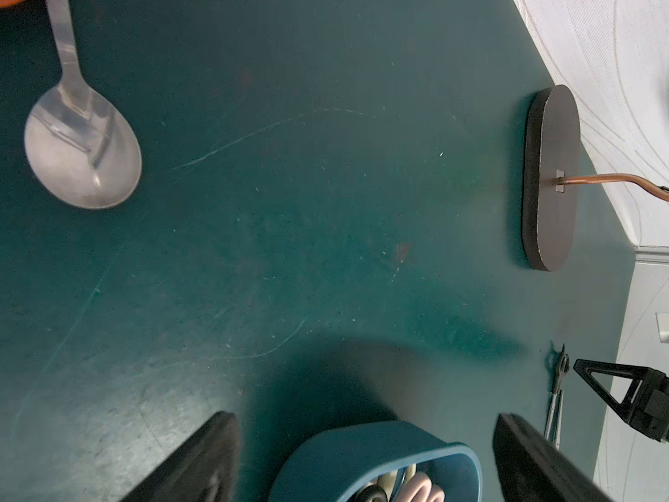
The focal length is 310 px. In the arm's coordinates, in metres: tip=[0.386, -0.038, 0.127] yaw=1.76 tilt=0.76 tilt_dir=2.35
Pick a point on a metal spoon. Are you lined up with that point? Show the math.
Metal spoon: pixel (79, 137)
Going straight down, the gripper lands at: (251, 338)
Error right in the image ~ -0.070 m
Error up in the image ~ 0.094 m
Image right, in the arm's axes = (cos(yaw), sin(yaw)) = (cos(1.76), sin(1.76)) = (-0.188, 0.982)
Image up, in the arm's axes = (-sin(yaw), cos(yaw)) = (-0.982, -0.188)
Move = error right * image right + error up * image up = -0.070 * (-0.188, 0.982) + 0.094 * (-0.982, -0.188) = (-0.079, -0.086) m
New position = tip + move = (0.386, -0.038) + (-0.079, -0.086) = (0.307, -0.124) m
Length of the move = sqrt((-0.079)**2 + (-0.086)**2) = 0.117 m
Lined up (within 0.02 m)? 0.117 >= 0.02, so no
